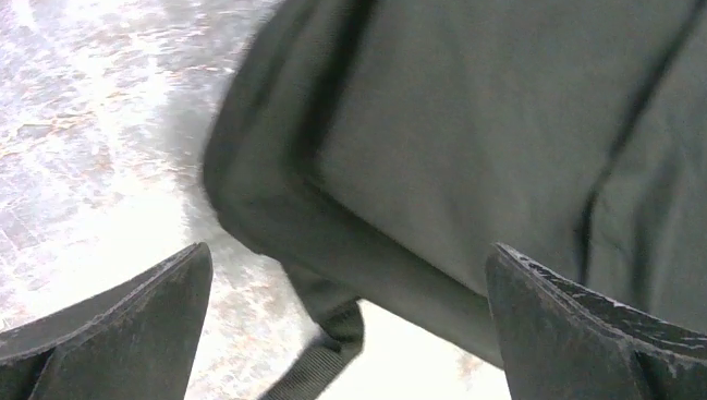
Input: Looking at this photo, what's the depth of the spot at (339, 214)?
Options: 59.0 in | 29.5 in | 14.8 in | 7.4 in
Output: 7.4 in
Input: Find the depth of the spot at (186, 149).
Options: 20.8 in | 44.7 in | 9.7 in | 4.5 in
Output: 9.7 in
Input: What's the camera's distance to the spot at (94, 27)?
Options: 4.2 in | 9.2 in | 6.2 in | 13.6 in
Output: 9.2 in
Input: How much distance separates the camera from the spot at (332, 181)?
Options: 3.9 in | 2.1 in | 1.1 in | 7.1 in
Output: 7.1 in
Input: Is the spot at (690, 308) nearer than 6.4 in to the camera or not?
Options: Yes | No
Output: No
Input: Distance between the spot at (690, 308) and the spot at (186, 149) please
Options: 105.7 in | 49.3 in | 10.7 in | 23.0 in
Output: 10.7 in
